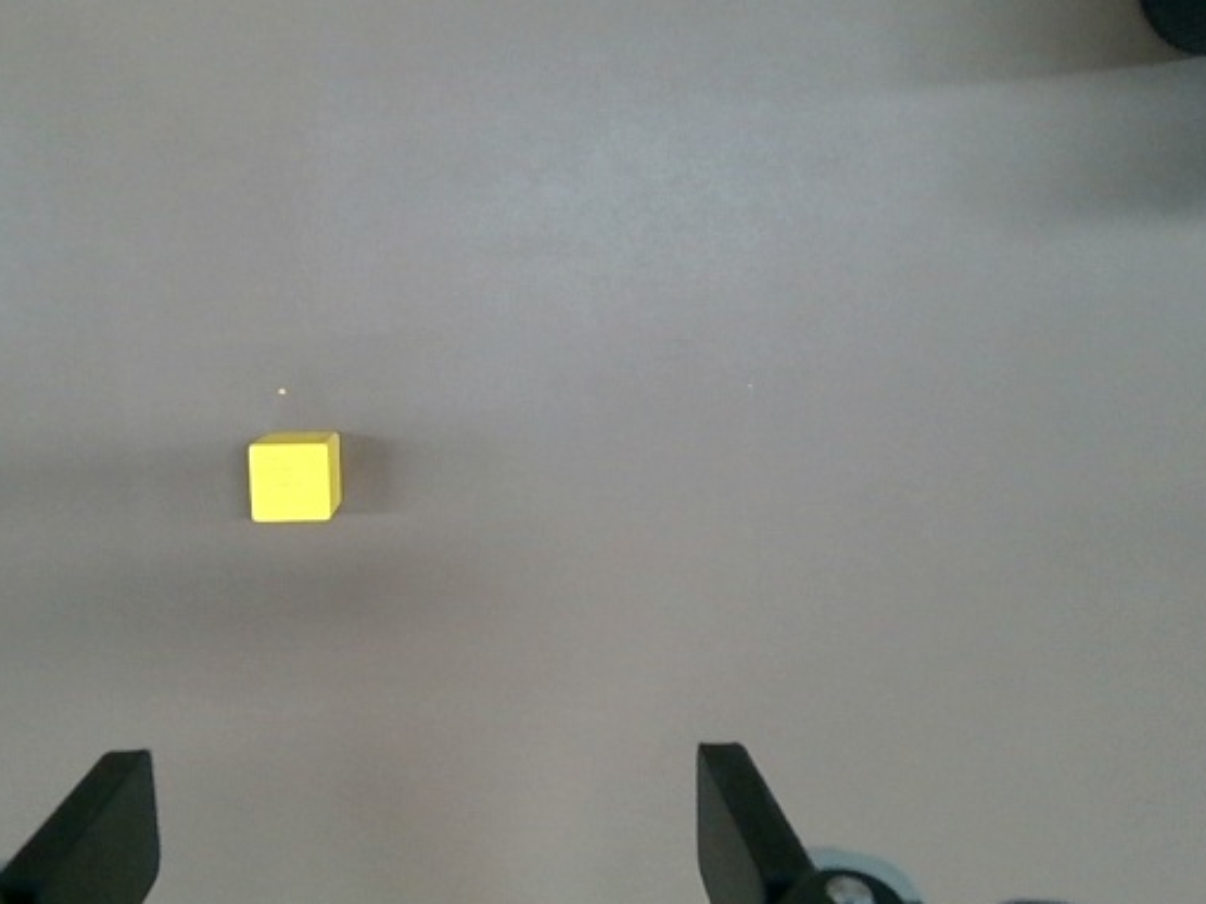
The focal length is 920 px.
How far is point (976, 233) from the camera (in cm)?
59.6
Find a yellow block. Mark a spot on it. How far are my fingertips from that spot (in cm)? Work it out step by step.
Where the fingertips would meet: pixel (427, 762), depth ~ 16.4 cm
Yellow block: pixel (295, 466), depth ~ 56.0 cm
Ahead = object depth - fingertip depth = 56.0 - 16.4 = 39.6 cm
Right of the fingertips ~ -10.6 cm
Down from the fingertips ~ -3.7 cm
Straight-line distance = sqrt(ahead**2 + right**2 + down**2) = sqrt(39.6**2 + (-10.6)**2 + (-3.7)**2) = 41.2 cm
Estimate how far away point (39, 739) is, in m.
0.65
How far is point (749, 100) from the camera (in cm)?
58.3
